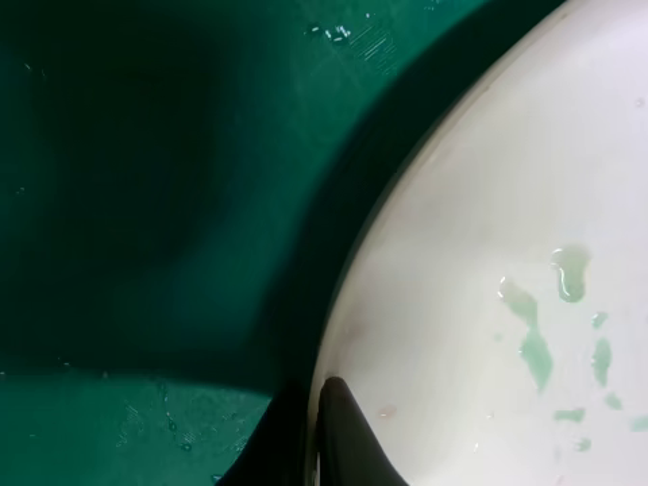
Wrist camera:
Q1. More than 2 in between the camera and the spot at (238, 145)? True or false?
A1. True.

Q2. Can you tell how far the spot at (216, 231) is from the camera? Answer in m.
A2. Approximately 0.082 m.

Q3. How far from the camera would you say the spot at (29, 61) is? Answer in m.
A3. Approximately 0.066 m.

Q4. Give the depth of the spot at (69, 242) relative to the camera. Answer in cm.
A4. Approximately 7.6 cm.

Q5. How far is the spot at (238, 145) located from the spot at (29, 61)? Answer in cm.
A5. Approximately 3.4 cm.

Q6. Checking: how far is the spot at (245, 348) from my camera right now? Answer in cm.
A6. Approximately 9.1 cm.

